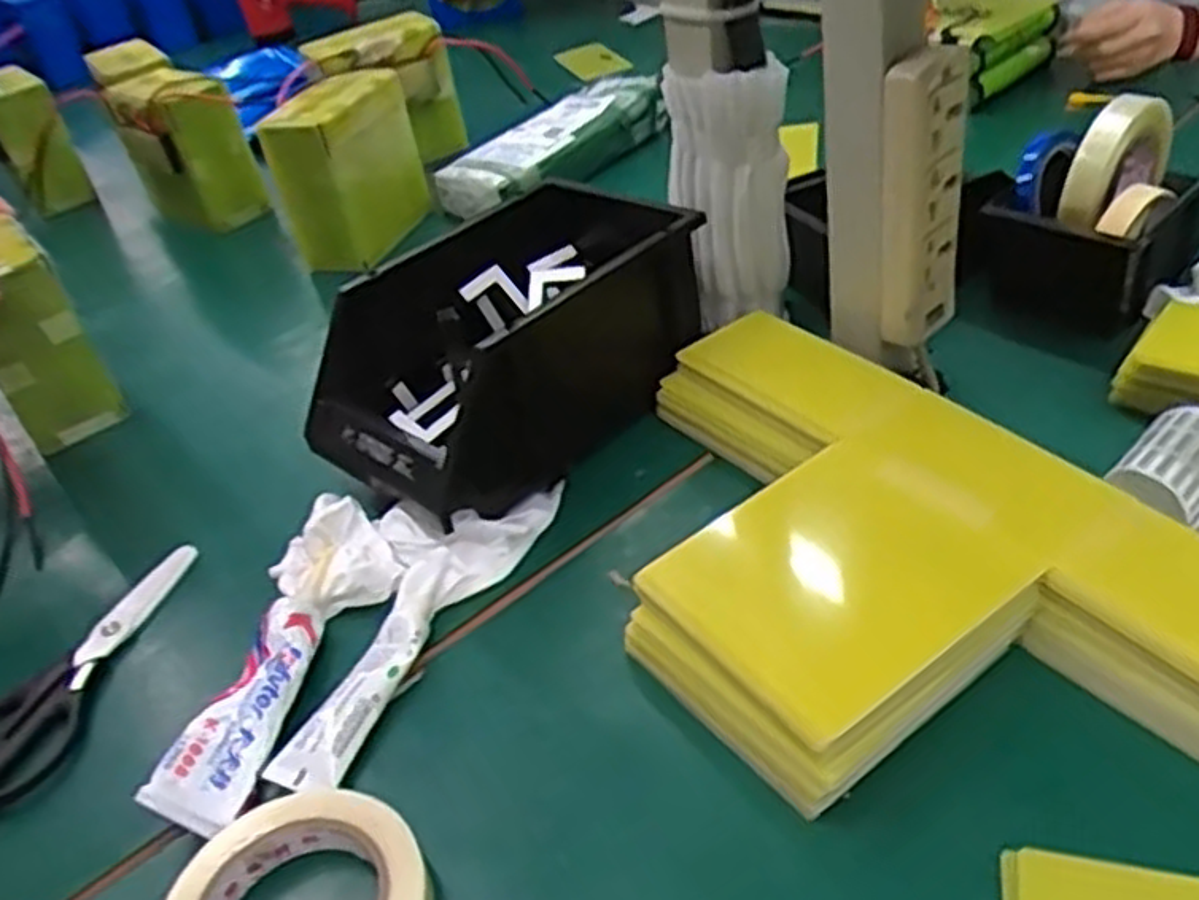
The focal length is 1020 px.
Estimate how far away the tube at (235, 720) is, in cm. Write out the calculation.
Opposite edges: (319, 612), (170, 822)
Physical size ≈ 13.3 cm
Size in pixels = sqrt((319 - 170)^2 + (822 - 612)^2) = 257 px
Distance from the camera = focal length * physical size / size in pixels = 1020 * 13.3 / 257 = 52.8 cm
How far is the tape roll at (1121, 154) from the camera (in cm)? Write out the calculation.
Opposite edges: (1134, 93), (1088, 232)
Physical size ≈ 10.2 cm
Size in pixels = sqrt((1134 - 1088)^2 + (232 - 93)^2) = 146 px
Distance from the camera = focal length * physical size / size in pixels = 1020 * 10.2 / 146 = 71.3 cm
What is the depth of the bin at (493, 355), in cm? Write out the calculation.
Opposite edges: (305, 430), (703, 223)
Physical size ≈ 30.8 cm
Size in pixels = sqrt((703 - 305)^2 + (430 - 223)^2) = 449 px
Distance from the camera = focal length * physical size / size in pixels = 1020 * 30.8 / 449 = 70.0 cm
